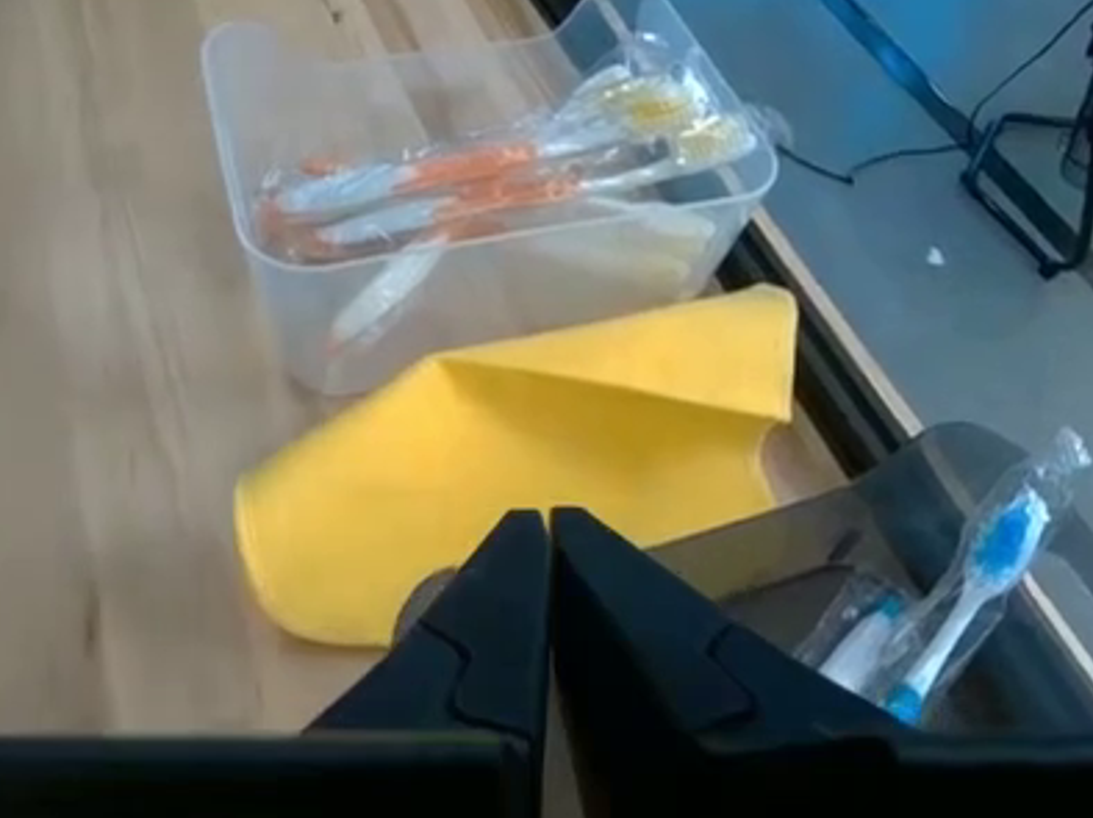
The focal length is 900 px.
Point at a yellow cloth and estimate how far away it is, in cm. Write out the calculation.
Position in the image: (611, 414)
Edges: (245, 558), (792, 363)
Span in pixels = √((792 − 245)² + (558 − 363)²) = 581 px
Actual span ≈ 20.2 cm
Depth = focal length × actual span ÷ span in pixels = 900 × 20.2 ÷ 581 = 31.3 cm
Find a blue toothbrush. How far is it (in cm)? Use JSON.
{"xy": [1000, 555], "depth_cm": 24.4}
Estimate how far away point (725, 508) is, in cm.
33.3
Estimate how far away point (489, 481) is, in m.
0.320
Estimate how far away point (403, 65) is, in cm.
47.6
